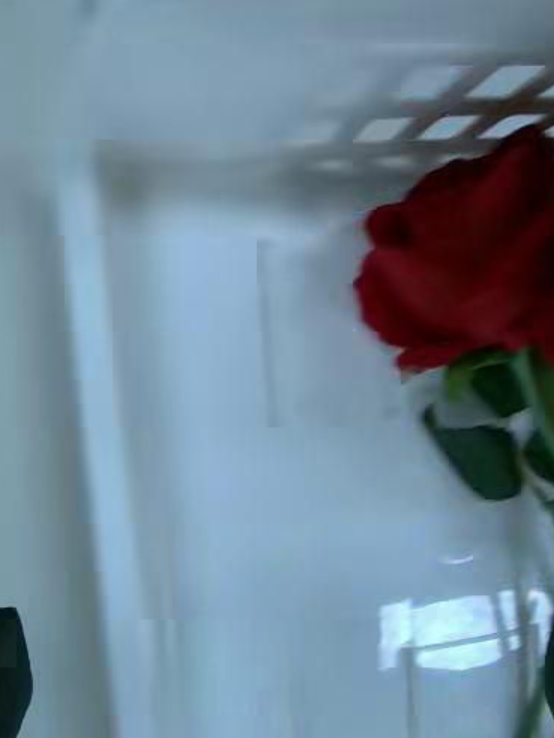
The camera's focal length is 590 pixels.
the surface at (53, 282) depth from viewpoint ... 8.5 inches
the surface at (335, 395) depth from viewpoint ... 9.3 inches
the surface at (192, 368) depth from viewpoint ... 8.9 inches
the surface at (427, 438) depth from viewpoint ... 9.6 inches
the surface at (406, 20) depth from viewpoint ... 4.9 inches
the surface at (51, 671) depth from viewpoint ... 9.3 inches
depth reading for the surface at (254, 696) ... 9.8 inches
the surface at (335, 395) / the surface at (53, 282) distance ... 4.6 inches
